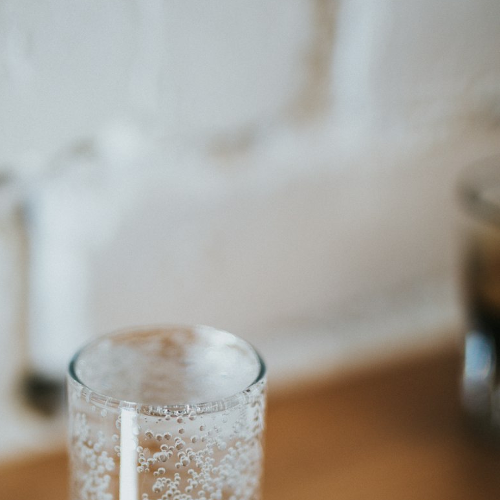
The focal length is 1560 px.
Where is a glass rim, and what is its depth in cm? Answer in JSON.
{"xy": [171, 405], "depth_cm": 42.0}
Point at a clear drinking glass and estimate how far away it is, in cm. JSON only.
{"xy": [165, 482], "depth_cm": 43.3}
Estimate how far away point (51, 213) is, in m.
0.526
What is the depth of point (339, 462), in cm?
55.6
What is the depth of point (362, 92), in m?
0.587
